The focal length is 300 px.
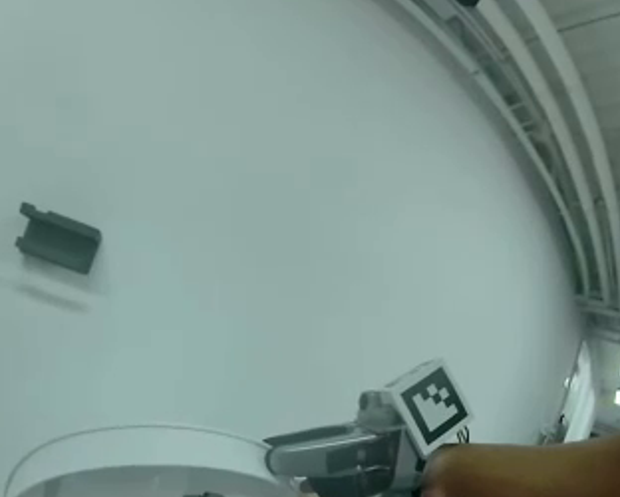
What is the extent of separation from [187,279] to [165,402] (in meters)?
0.320

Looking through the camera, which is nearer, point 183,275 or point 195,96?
point 183,275

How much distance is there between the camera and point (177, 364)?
25.15 inches

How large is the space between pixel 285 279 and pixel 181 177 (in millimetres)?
372

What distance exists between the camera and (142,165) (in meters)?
0.647

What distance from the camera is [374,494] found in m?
0.230

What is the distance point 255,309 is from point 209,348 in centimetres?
16.0

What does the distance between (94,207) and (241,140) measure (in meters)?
0.408

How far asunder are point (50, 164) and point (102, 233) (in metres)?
0.205

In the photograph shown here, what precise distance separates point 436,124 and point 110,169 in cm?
122.6

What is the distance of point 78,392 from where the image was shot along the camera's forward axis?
1.598ft

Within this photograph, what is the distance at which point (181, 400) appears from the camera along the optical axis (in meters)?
0.632

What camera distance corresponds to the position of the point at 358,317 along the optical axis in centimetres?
97.7

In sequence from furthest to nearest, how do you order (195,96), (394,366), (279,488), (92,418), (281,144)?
1. (394,366)
2. (281,144)
3. (195,96)
4. (92,418)
5. (279,488)

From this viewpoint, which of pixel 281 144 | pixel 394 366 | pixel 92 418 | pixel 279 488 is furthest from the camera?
pixel 394 366

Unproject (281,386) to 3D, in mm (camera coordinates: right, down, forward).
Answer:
(-64, 385, 801)

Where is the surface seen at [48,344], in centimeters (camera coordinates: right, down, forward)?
(-56.3, 18.1, 46.7)

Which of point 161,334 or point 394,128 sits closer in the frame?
point 161,334

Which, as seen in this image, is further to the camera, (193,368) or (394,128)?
(394,128)

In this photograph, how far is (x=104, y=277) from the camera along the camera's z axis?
1.857 ft

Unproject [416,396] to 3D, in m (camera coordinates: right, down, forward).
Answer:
(0.099, 0.120, 0.251)

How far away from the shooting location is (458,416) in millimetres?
249

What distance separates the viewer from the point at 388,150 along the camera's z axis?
1.114m
